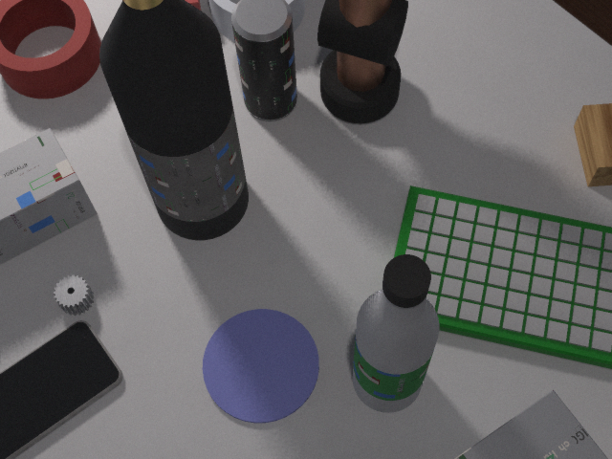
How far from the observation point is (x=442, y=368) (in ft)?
2.567

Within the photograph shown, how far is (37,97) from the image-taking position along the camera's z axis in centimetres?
91.0

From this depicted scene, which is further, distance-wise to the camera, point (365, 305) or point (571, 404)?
point (571, 404)

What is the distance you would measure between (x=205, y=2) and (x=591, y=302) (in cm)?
49.9

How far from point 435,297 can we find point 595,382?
153 millimetres

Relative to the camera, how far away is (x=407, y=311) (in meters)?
0.587

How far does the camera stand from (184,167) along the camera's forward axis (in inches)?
28.21

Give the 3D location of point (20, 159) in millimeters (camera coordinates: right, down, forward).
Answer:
(-254, -63, 805)

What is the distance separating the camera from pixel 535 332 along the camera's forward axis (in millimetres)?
776

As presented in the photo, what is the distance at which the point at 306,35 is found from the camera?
93.8cm

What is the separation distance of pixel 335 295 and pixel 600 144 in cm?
28.0

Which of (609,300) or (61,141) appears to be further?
(61,141)

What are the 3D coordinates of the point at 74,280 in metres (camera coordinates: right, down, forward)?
(-0.206, 0.045, 0.802)

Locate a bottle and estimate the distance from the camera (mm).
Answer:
(395, 337), 621 mm

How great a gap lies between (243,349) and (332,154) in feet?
0.699

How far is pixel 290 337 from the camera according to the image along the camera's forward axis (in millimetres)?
794

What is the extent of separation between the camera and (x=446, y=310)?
0.787 meters
